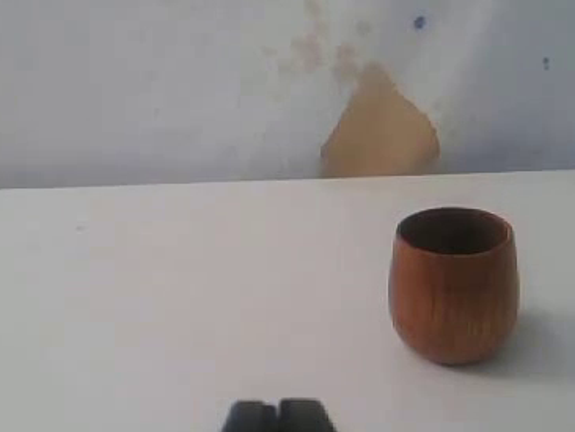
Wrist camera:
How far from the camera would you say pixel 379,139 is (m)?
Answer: 0.705 m
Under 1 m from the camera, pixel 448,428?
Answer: Yep
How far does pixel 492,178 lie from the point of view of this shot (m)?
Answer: 0.683 m
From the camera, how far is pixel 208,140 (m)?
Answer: 0.715 m
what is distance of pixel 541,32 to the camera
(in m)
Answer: 0.650 m
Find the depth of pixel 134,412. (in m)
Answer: 0.429 m
